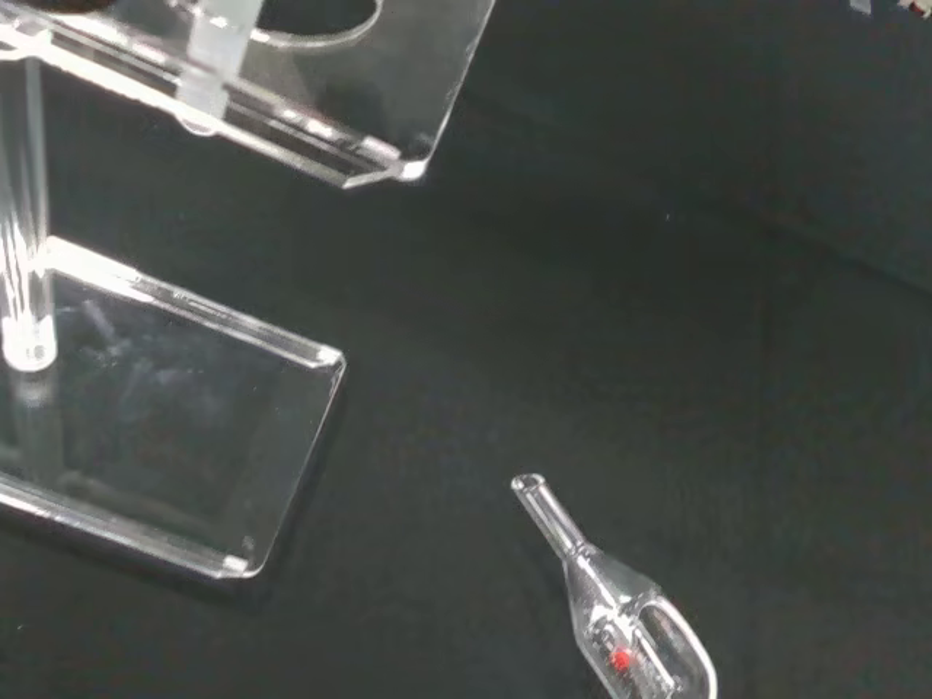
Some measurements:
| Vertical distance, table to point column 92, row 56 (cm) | 18 |
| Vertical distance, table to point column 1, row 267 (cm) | 6 |
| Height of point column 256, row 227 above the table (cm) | 0 |
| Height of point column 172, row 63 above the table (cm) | 18 |
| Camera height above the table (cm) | 29 |
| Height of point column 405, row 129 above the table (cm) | 19 |
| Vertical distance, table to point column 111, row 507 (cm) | 0 |
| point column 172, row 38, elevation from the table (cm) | 19 |
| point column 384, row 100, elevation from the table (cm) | 19 |
